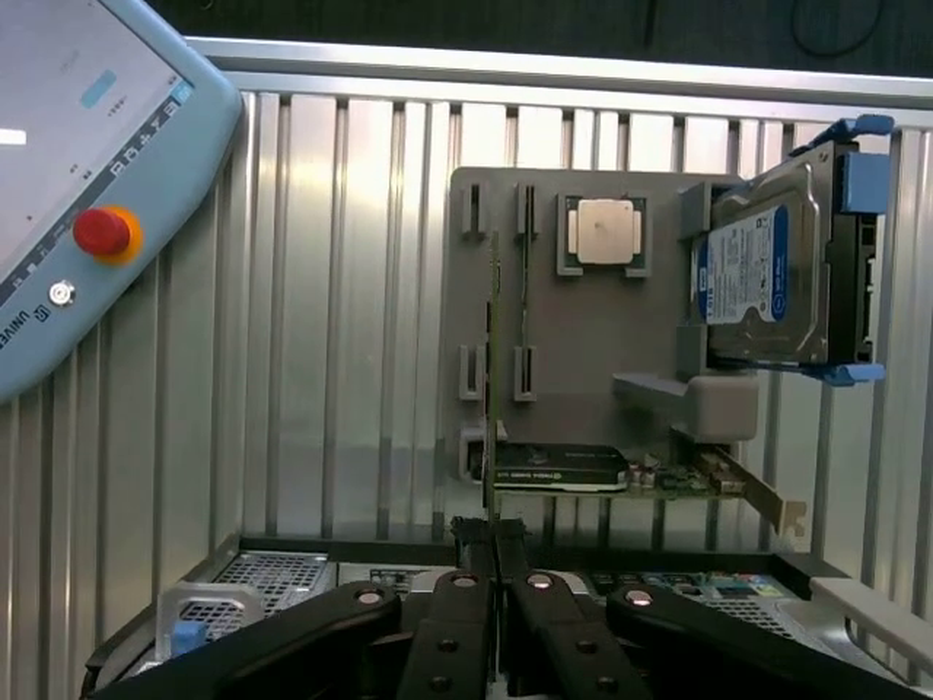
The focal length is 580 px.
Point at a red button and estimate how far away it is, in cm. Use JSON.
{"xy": [102, 232], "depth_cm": 34.4}
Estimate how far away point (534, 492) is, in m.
0.33
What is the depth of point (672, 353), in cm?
40.4
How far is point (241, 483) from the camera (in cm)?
40.5
